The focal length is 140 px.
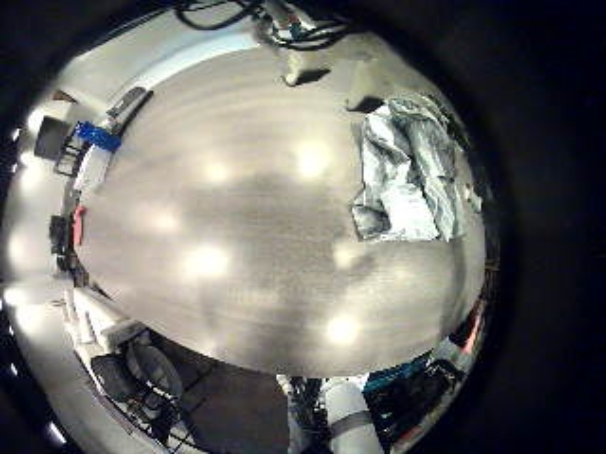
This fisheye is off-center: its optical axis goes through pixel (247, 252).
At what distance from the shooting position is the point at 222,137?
23.1cm

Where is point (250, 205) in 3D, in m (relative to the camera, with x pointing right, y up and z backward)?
(0.006, 0.072, -0.213)

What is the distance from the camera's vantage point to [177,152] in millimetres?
260

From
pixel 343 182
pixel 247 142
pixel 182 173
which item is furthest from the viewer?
pixel 182 173

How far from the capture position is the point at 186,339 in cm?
24.1

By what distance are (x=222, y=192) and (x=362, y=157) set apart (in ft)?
0.818

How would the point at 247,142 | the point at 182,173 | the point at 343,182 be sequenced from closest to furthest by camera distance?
the point at 343,182, the point at 247,142, the point at 182,173

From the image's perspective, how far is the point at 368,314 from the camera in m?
0.162

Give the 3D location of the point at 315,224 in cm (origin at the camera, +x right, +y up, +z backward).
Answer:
(9.8, 4.0, -18.9)

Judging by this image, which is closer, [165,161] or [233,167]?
[233,167]

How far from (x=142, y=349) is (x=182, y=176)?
1.219 metres

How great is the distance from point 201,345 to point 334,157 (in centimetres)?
40.4

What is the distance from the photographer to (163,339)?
1.248 metres

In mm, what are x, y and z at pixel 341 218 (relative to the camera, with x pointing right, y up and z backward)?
(137, 48, -178)

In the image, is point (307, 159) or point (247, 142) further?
point (247, 142)

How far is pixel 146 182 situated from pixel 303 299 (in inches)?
16.50

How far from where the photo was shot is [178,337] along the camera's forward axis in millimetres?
246

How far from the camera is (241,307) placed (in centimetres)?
21.4

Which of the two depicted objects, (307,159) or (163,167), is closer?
(307,159)

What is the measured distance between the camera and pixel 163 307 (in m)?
0.256

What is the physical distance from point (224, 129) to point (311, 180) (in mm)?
207

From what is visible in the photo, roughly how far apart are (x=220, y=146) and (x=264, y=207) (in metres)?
0.157

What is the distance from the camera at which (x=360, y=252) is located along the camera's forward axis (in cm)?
17.0
